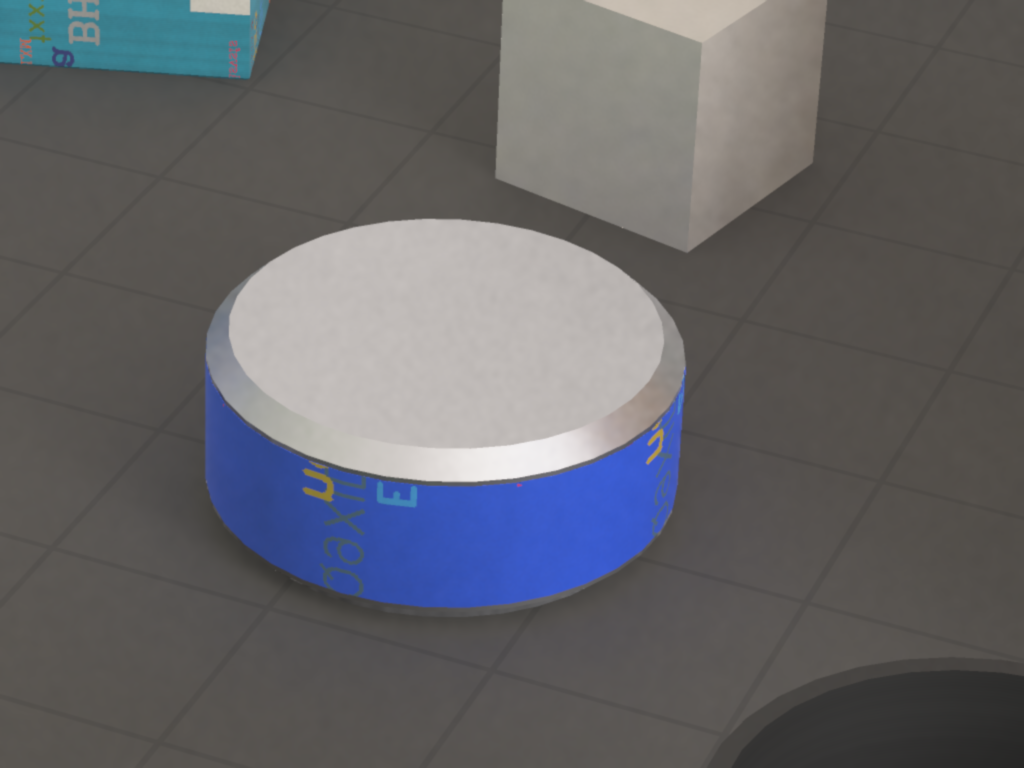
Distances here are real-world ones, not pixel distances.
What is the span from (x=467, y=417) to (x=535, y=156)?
14.2cm

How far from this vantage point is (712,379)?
779 millimetres

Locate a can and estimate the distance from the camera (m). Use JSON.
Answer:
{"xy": [443, 417], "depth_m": 0.699}

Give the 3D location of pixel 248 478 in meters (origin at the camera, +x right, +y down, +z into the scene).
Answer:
(-0.046, 0.016, 0.709)

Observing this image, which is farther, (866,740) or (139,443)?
(139,443)

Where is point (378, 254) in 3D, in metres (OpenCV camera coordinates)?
(-0.024, -0.024, 0.744)

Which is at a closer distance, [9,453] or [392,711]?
[392,711]

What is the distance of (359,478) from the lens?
69.3 centimetres

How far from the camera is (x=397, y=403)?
0.703 metres

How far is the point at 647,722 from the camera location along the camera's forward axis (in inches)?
27.05

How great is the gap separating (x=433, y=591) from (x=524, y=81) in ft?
0.513

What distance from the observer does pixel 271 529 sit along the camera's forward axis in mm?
709

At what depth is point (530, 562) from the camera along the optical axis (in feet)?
2.305

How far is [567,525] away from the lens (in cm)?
70.2

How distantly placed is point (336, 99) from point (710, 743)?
0.230 m

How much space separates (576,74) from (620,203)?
0.028 meters

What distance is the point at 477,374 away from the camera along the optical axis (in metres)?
0.711

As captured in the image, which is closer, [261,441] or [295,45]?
[261,441]
